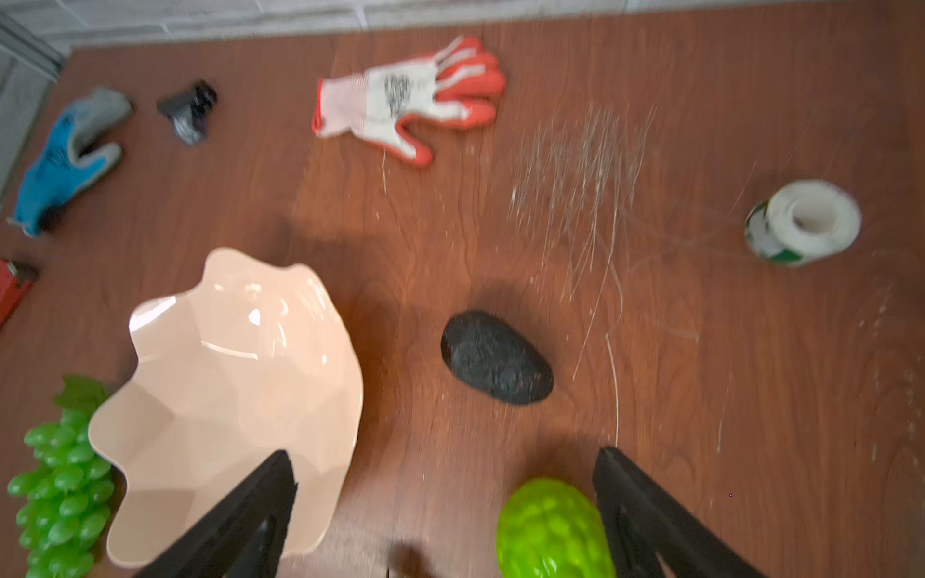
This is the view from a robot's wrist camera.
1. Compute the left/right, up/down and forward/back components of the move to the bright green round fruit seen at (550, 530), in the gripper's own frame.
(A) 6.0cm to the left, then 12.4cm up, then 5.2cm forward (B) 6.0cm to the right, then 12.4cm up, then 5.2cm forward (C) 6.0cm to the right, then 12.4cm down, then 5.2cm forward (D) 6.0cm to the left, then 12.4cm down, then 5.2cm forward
C
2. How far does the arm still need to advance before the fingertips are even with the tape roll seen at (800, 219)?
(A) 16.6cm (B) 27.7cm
A
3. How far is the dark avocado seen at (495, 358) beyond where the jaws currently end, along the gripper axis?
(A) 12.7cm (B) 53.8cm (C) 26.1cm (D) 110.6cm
A
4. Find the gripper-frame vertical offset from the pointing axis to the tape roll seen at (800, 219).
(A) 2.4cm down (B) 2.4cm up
B
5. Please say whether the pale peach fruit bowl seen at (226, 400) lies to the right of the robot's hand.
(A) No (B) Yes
A
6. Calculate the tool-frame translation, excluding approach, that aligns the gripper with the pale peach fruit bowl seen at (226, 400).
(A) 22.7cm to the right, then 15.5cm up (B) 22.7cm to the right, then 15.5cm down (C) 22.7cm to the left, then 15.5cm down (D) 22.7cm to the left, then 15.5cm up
C
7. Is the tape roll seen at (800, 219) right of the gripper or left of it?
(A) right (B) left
A
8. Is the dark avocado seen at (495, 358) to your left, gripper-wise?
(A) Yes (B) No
B
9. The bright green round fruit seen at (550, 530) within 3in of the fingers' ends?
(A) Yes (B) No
B
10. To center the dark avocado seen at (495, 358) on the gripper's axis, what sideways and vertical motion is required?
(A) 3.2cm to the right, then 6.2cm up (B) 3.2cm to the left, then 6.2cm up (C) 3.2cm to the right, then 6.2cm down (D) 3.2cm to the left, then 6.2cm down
C
